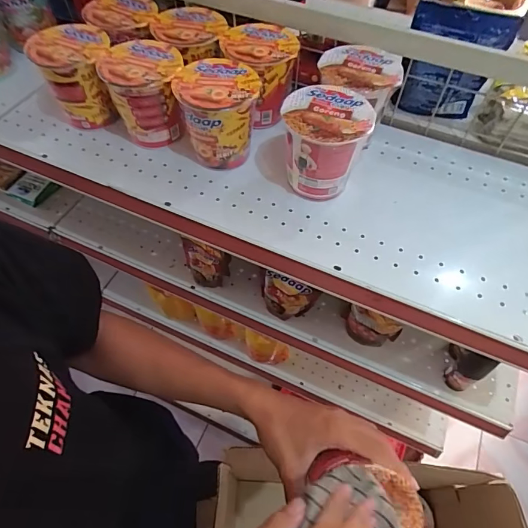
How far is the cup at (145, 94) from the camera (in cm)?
55.0
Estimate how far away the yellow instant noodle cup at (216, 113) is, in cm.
53.4
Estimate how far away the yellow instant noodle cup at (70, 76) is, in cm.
56.8
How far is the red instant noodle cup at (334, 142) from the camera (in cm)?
50.7
